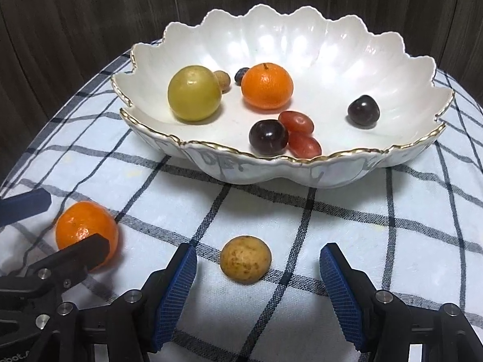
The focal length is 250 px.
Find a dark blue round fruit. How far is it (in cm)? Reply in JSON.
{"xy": [269, 135], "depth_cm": 17.1}
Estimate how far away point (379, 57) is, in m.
0.23
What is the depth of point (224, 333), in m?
0.11
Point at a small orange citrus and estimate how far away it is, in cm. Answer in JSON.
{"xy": [266, 84], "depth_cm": 19.8}
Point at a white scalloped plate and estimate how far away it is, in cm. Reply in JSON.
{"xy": [336, 62], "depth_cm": 26.3}
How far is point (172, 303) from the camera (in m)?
0.08
